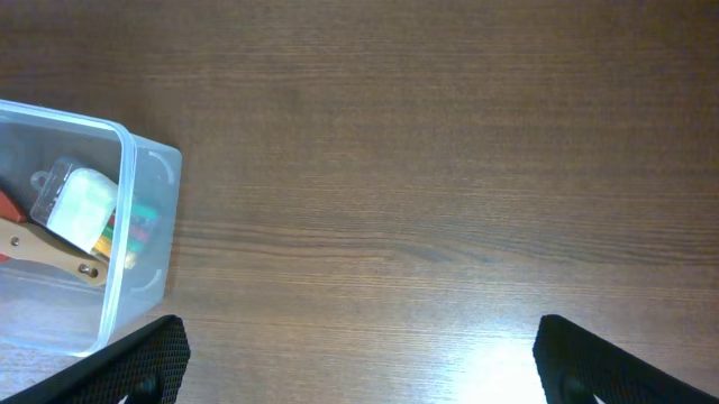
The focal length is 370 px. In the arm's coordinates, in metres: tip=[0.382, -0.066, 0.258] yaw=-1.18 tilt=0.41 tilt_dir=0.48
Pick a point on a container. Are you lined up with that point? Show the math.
Container: pixel (63, 314)
Where the gripper would land: (368, 230)
Offset right in the image ≈ -0.323 m
Offset up in the image ≈ -0.094 m
Image right, in the arm's axes = (cos(yaw), sin(yaw)) = (cos(-1.18), sin(-1.18)) = (0.381, -0.925)
Image up, in the arm's axes = (-sin(yaw), cos(yaw)) = (0.925, 0.381)
Move = offset right × image right + offset up × image up = -0.323 × (0.381, -0.925) + (-0.094) × (0.925, 0.381) = (-0.210, 0.263) m
Goal = tip + move = (0.382, -0.066) + (-0.210, 0.263) = (0.172, 0.197) m
Length of the move = √((-0.210)² + 0.263²) = 0.337 m
Lined up (within 0.02 m)? 0.337 ≥ 0.02, so no
